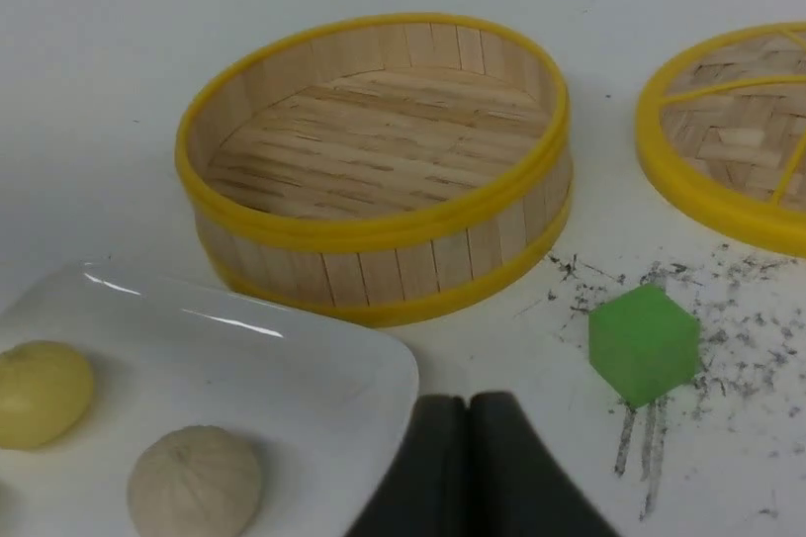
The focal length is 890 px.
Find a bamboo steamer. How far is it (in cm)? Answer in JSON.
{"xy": [376, 156], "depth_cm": 52.2}
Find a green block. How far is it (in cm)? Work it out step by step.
Position in the image: (644, 332)
Endpoints: (596, 369), (695, 317)
Size in the image = sqrt((695 - 596)**2 + (369 - 317)**2) = 112 px
Actual size ~ 4.9 cm
Distance from the camera = focal length * actual size / size in the image = 890 * 4.9 / 112 = 38.9 cm
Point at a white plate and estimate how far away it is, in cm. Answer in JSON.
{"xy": [209, 357], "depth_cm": 44.3}
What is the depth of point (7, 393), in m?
0.387
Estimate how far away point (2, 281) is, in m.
0.520
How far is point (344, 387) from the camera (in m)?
0.413
